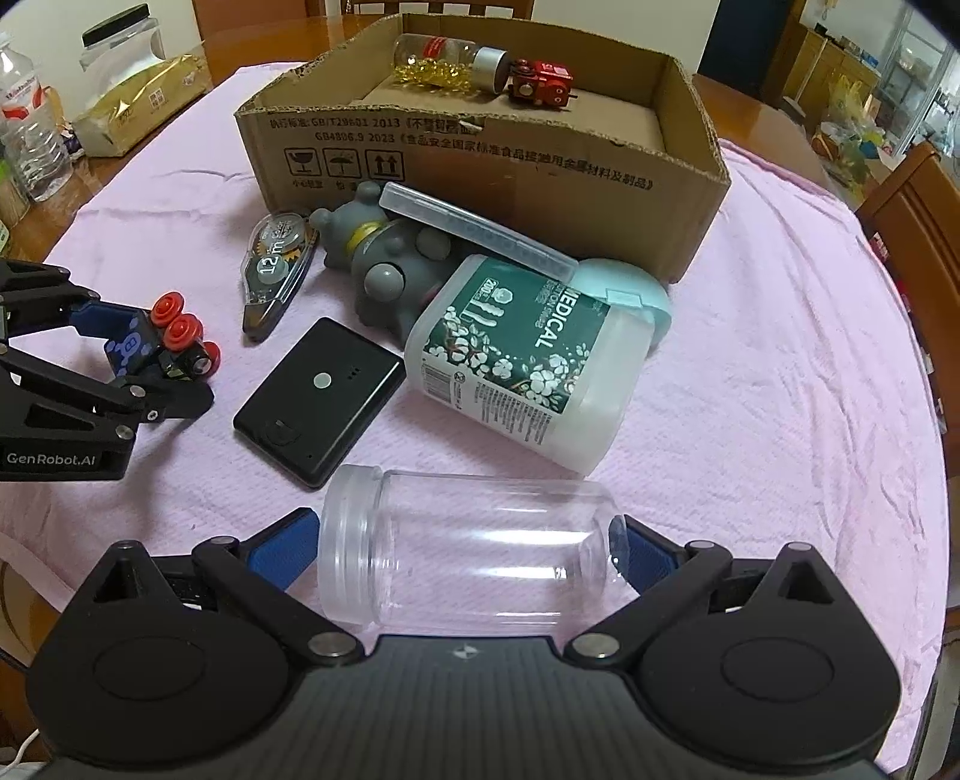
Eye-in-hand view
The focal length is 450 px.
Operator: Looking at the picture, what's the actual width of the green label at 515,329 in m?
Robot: 0.053
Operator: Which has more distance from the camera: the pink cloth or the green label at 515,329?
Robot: pink cloth
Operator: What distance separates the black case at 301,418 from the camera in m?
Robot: 0.175
